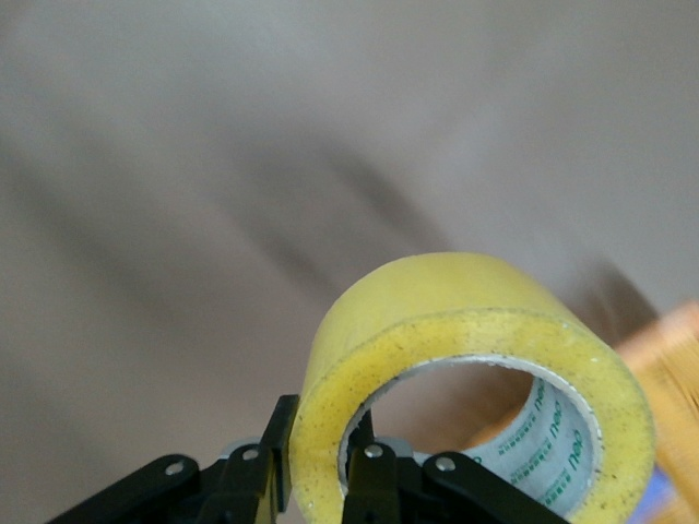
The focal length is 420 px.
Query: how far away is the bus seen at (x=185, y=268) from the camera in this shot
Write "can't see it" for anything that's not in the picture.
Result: can't see it
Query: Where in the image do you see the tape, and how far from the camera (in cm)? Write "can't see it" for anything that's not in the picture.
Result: (x=470, y=382), 35.6 centimeters
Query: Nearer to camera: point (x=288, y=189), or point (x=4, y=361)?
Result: Point (x=288, y=189).
